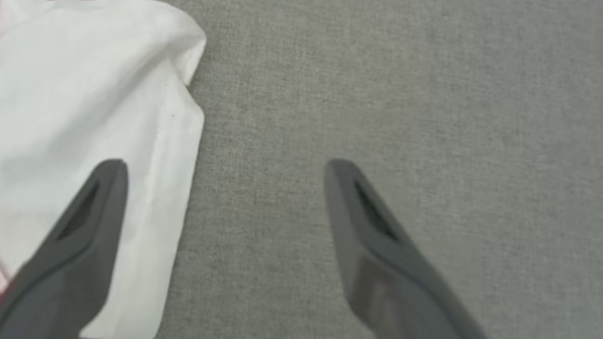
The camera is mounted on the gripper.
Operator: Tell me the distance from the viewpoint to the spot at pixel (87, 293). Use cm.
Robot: 8.1 cm.
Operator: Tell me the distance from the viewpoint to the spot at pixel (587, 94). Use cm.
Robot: 29.6 cm.
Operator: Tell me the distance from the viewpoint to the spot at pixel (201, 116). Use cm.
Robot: 19.7 cm.
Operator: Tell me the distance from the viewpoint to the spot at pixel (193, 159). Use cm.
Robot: 19.5 cm.
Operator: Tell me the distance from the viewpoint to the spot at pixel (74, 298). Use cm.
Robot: 7.7 cm.
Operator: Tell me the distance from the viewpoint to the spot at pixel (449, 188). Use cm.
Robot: 24.3 cm.
